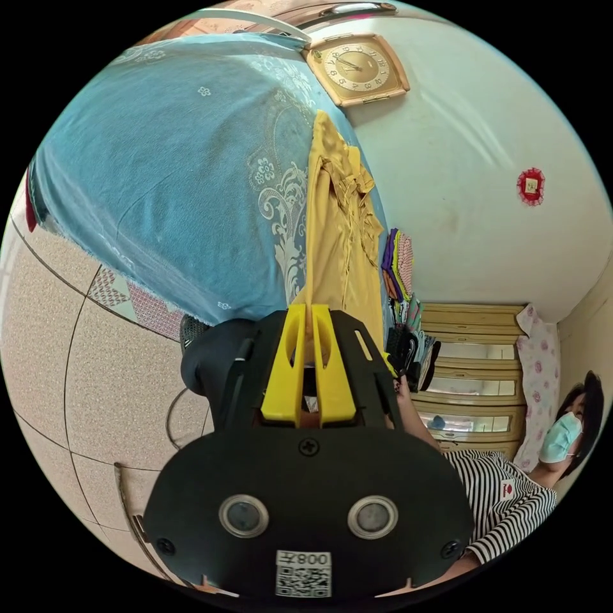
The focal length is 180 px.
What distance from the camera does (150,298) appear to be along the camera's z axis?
0.521 meters

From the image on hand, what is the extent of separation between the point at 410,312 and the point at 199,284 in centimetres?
163.7

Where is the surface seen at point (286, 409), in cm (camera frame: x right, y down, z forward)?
(-0.9, 3.8, 6.2)

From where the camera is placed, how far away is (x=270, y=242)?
265mm

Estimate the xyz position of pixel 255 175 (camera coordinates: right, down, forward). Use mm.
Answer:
(-86, -209, 224)

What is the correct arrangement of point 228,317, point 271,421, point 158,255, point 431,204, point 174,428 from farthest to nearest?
point 431,204
point 174,428
point 228,317
point 158,255
point 271,421

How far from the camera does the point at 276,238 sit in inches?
10.86

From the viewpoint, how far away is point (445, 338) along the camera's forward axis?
5.344 ft

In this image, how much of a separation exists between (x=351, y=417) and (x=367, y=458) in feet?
0.062

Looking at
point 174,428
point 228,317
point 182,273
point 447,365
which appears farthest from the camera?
point 447,365

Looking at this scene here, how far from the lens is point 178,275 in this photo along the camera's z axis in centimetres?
20.1

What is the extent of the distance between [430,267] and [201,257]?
5.862ft

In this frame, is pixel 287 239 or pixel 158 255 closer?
pixel 158 255

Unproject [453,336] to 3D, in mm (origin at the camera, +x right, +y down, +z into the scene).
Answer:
(1575, 290, 1586)

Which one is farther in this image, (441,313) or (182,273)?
(441,313)

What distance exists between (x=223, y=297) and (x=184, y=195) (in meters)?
0.153

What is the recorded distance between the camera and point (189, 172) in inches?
5.47

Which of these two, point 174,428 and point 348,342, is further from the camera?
point 174,428

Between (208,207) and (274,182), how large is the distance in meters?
0.147

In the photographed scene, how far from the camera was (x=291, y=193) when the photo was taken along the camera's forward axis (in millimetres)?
301

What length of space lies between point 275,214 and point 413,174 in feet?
3.434

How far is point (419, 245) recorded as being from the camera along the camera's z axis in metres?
1.249

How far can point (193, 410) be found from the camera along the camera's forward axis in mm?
680
